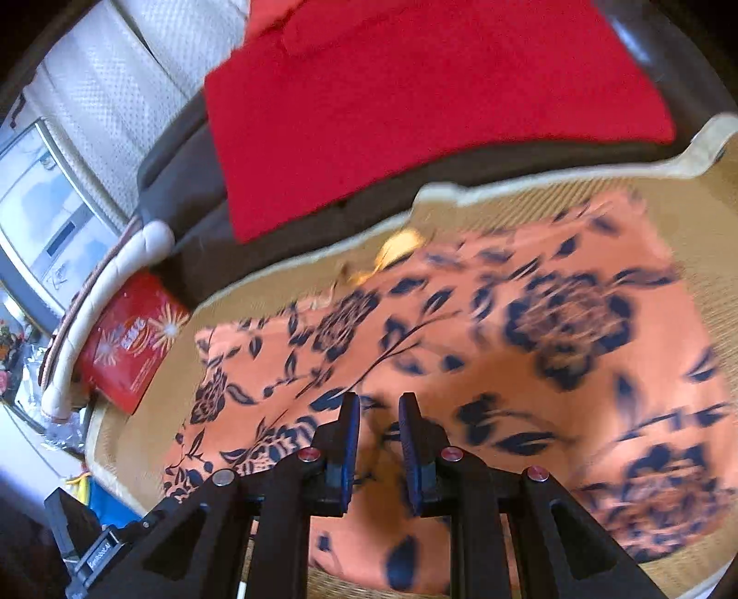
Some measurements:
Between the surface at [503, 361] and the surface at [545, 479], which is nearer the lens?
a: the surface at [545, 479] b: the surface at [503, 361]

a

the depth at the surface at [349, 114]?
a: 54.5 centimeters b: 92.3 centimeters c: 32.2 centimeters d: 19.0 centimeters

c

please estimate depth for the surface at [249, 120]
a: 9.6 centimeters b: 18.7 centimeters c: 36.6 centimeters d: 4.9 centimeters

c

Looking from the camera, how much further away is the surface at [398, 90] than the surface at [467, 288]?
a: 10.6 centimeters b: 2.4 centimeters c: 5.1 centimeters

a

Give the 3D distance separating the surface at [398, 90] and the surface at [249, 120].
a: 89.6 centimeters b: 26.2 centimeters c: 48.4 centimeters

b

